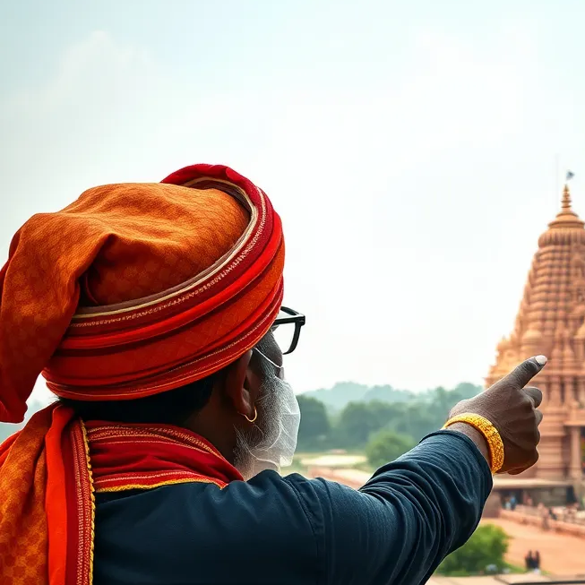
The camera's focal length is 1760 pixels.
Q: The length of the gold bracelet located at x=486, y=435 is what? Use metres. Number only.
A: 0.08
Q: what is distance of the white face mask located at x=270, y=428 to the camera
Use metres. Number only.
A: 2.30
Q: what is distance between the long sleeve located at x=391, y=537 and the gold bracelet located at x=486, y=435
Use metres. Number only.
A: 0.23
